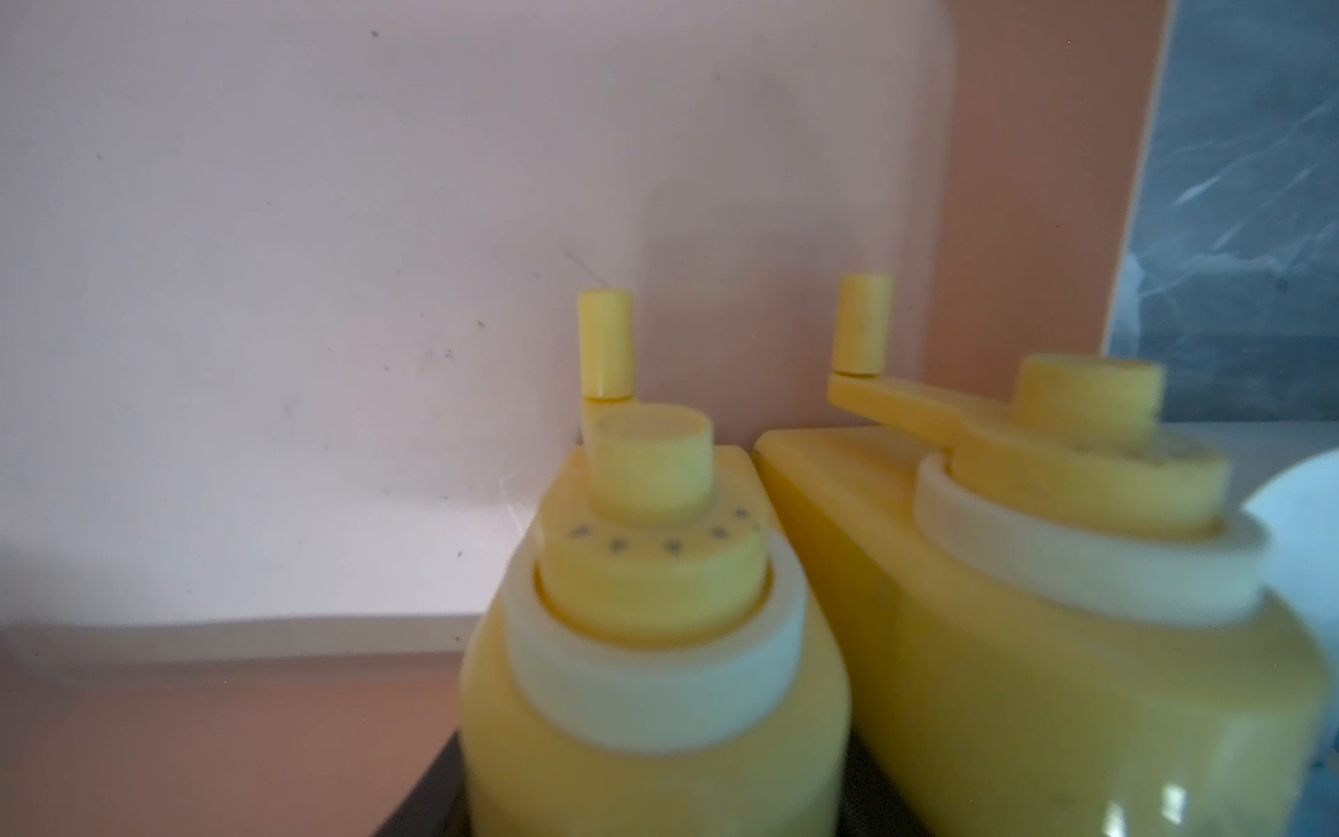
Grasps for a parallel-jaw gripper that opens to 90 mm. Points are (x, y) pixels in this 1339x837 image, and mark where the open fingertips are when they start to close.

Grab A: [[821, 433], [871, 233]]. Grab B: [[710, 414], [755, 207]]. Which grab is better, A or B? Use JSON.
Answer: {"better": "A", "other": "misses"}

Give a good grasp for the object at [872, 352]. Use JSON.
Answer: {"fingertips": [[767, 332], [895, 338]]}

